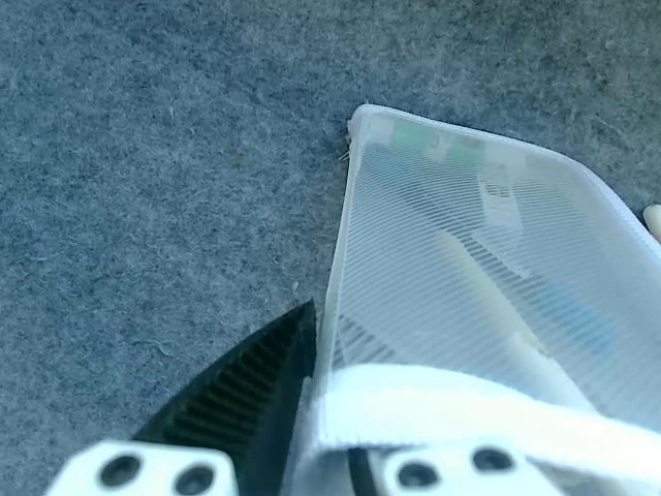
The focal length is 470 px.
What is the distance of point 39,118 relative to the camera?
0.795ft

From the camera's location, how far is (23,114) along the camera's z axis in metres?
0.242

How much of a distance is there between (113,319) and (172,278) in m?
0.038

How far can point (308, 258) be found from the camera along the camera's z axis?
25.1 cm

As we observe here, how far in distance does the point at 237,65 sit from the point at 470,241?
152mm

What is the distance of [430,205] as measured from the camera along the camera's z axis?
240 mm

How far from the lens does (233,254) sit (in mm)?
249

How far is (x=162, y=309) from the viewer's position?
249 mm

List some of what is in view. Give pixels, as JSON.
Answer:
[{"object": "pale pen", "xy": [485, 300]}]

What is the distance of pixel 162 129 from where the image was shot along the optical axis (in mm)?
246

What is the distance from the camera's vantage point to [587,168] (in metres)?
0.255

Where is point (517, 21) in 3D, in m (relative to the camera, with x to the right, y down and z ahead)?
(0.100, -0.121, 0.251)

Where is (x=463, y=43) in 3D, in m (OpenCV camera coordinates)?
(0.070, -0.108, 0.251)

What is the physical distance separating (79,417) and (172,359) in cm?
5.8
